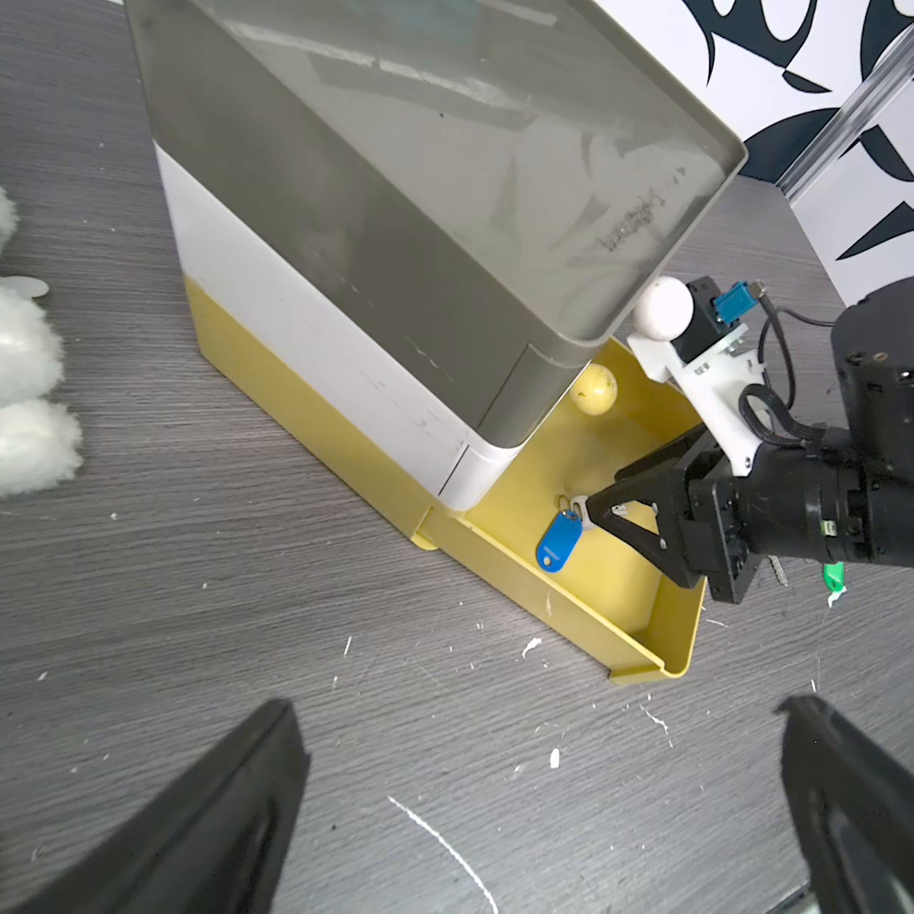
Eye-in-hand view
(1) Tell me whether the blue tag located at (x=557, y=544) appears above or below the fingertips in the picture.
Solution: Above
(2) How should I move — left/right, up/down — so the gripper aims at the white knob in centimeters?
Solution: Right: 6.6 centimeters, up: 2.8 centimeters
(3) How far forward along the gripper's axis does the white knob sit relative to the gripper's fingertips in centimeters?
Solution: 19.8 centimeters
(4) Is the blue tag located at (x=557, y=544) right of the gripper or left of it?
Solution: Right
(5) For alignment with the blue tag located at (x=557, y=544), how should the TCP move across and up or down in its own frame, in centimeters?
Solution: Right: 1.7 centimeters, down: 13.7 centimeters
